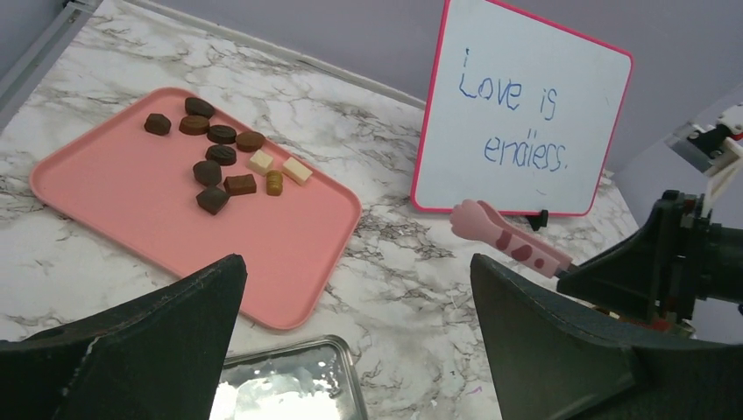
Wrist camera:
What's the depth of the brown square in this frame? No need to be exact. Answer: 45 cm
What's the depth of the tray seen at (115, 179) in this frame? No need to be exact. Answer: 40 cm
gripper has to go left to reach the brown square? Answer: Yes
